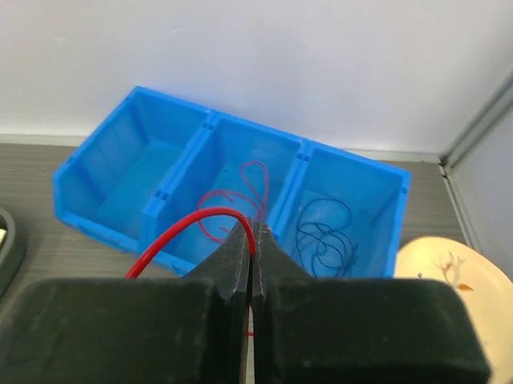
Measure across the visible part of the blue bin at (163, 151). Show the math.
True size ≈ 44.9 cm
Edge pixels: (75, 151), (396, 251)
Apparent size = √((396 − 75)² + (251 − 151)²) = 336 px
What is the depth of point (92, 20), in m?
0.427
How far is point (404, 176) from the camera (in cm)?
44.0
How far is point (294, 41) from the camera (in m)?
0.445
